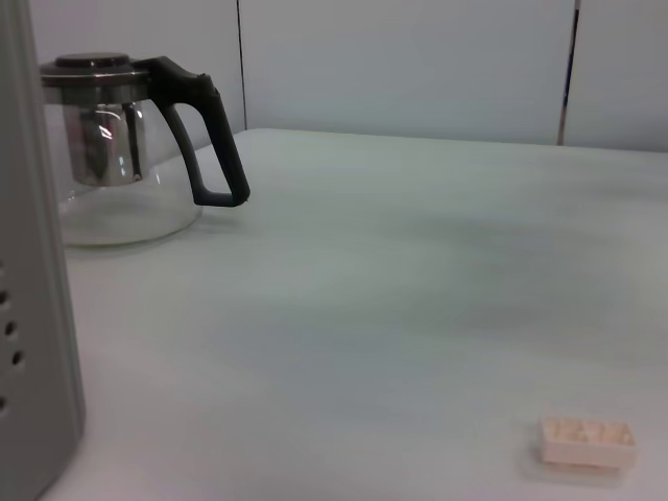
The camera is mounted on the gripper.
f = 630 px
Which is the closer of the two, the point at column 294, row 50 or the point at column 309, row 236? point at column 309, row 236
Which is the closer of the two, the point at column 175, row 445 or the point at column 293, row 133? point at column 175, row 445
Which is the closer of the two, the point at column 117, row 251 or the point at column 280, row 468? point at column 280, row 468
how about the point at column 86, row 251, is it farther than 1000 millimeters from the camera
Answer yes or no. no
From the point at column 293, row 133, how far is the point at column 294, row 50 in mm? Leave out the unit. 99
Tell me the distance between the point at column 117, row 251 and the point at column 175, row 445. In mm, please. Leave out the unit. 218
